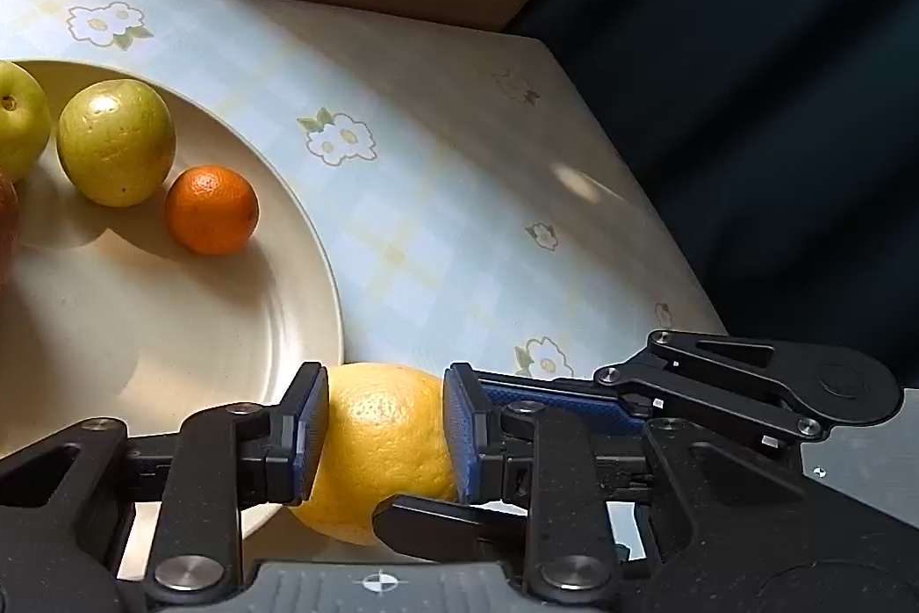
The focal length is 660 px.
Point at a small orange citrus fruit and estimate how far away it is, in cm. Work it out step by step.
Location: (211, 205)
Opposite edges: (164, 210), (258, 210)
Size in pixels = 258 - 164 = 94 px
True size ≈ 3.6 cm
Depth = focal length × true size / size in pixels = 660 × 3.6 / 94 = 25.3 cm
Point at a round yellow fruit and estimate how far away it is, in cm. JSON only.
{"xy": [386, 443], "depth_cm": 15.0}
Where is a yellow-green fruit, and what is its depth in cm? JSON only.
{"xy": [113, 131], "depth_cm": 21.6}
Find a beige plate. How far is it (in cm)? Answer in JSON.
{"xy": [109, 320], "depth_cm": 21.9}
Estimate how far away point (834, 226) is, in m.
0.468
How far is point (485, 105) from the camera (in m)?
0.457
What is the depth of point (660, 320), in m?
0.424
